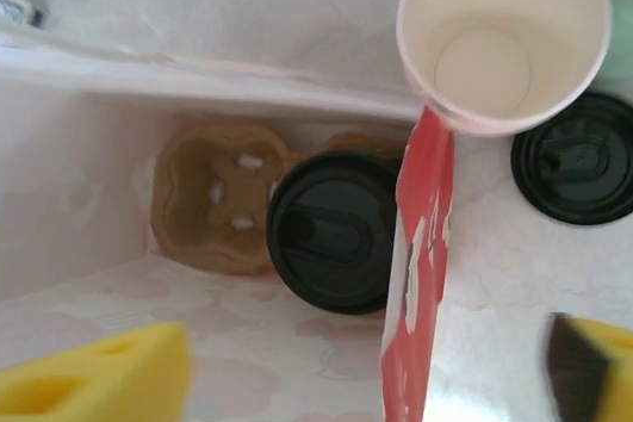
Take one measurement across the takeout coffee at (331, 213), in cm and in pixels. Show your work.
Physical size ≈ 8.3 cm
Opposite edges: (322, 308), (337, 152)
Size in pixels = √((337 − 322)² + (308 − 152)²) = 157 px
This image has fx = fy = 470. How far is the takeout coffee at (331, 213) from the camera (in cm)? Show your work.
Distance = focal length × physical size / size in pixels = 470 × 8.3 / 157 = 24.8 cm
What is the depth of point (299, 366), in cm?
21.4
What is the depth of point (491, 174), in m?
0.35
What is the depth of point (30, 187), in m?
0.24
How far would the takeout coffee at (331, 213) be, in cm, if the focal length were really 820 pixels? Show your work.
Distance = focal length × physical size / size in pixels = 820 × 8.3 / 157 = 43.4 cm
